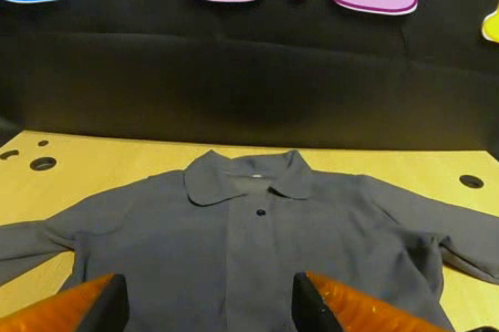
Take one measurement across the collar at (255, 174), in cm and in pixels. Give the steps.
True size ≈ 22.8 cm
Edges: (184, 179), (313, 171)
Apparent size = √((313 − 184)² + (179 − 171)²) = 129 px
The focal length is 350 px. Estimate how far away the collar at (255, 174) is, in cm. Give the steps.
Distance from the camera = focal length × true size ÷ apparent size = 350 × 22.8 ÷ 129 = 61.9 cm
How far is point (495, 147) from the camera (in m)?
0.647
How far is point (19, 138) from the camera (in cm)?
73.7
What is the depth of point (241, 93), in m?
0.621
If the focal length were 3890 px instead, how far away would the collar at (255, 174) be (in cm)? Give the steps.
Distance from the camera = focal length × true size ÷ apparent size = 3890 × 22.8 ÷ 129 = 687.5 cm
